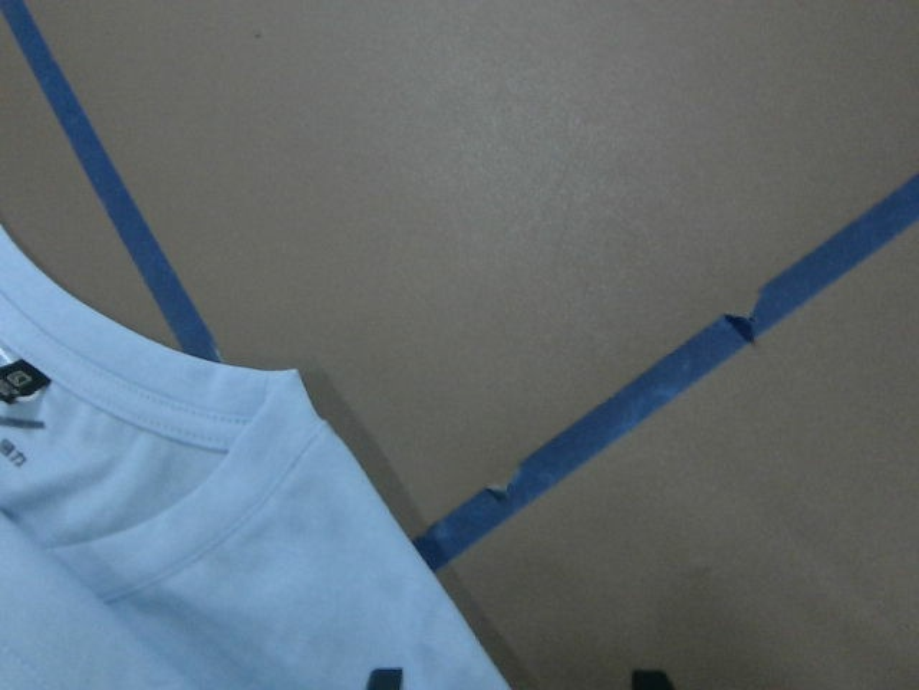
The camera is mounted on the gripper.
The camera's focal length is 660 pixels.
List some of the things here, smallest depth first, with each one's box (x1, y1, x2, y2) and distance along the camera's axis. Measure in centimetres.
1. blue tape strip: [414, 175, 919, 571]; 17.6 cm
2. light blue t-shirt: [0, 227, 507, 690]; 19.1 cm
3. blue tape strip: [0, 0, 220, 361]; 21.1 cm

